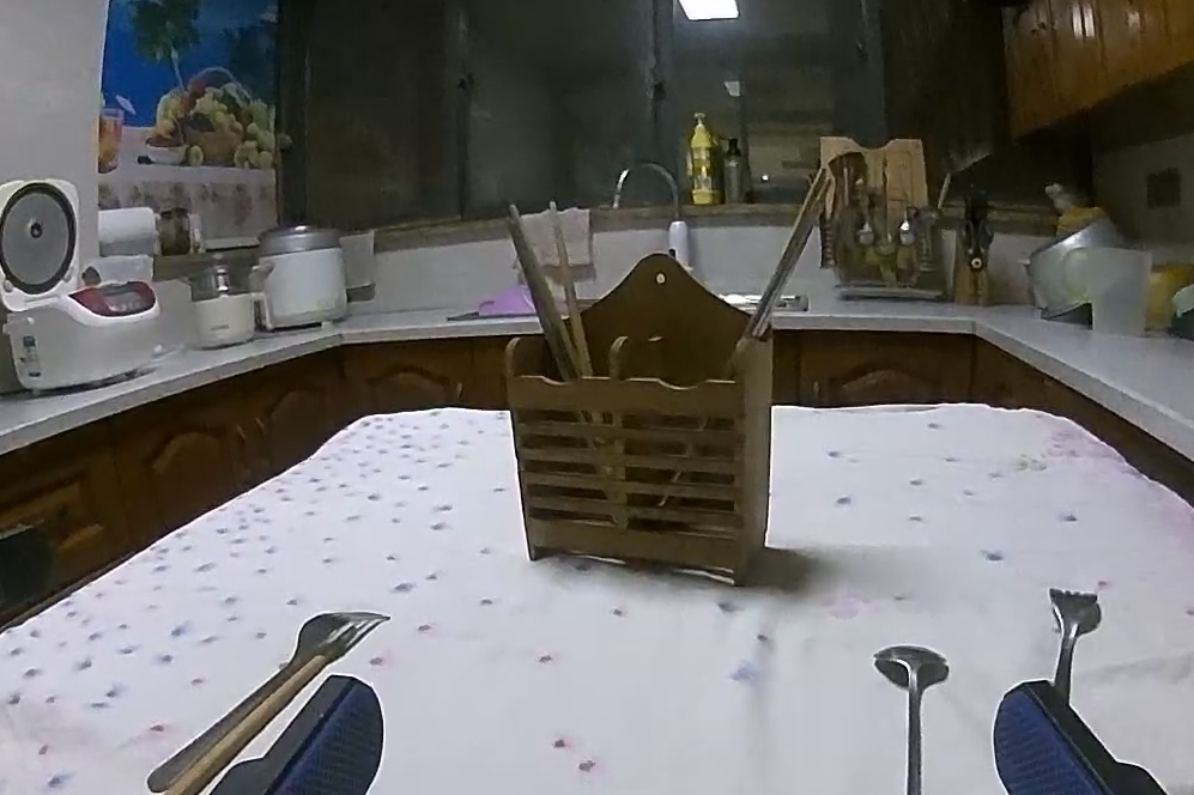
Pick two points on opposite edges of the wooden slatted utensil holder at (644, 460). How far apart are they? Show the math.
Actual size ≈ 18.9 cm
Opposite edges: (632, 560), (643, 259)
Size in the image = sqrt((643 - 632)^2 + (560 - 259)^2) = 301 px
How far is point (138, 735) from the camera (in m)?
0.253
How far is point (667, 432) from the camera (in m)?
0.408
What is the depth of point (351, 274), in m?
2.105
